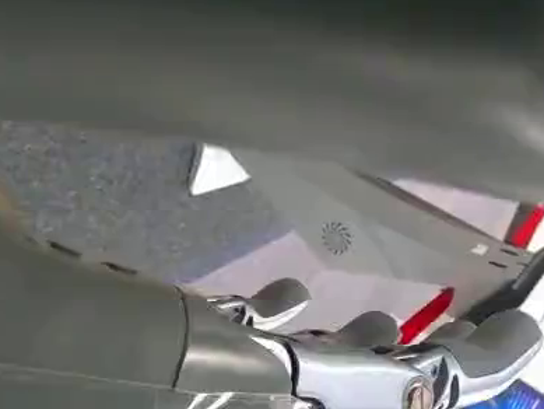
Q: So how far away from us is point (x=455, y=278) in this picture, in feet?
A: 4.7ft.
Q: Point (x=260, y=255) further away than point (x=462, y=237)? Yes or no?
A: Yes.
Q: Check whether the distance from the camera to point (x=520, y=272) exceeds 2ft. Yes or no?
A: Yes.
